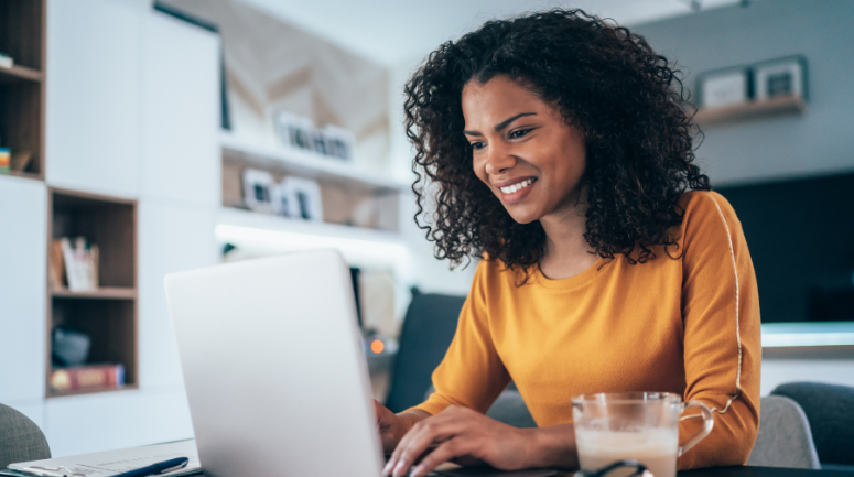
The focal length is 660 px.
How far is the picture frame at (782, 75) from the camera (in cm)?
375.0
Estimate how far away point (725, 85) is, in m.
3.89
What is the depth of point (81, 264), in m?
2.52
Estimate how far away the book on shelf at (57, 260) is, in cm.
246.1
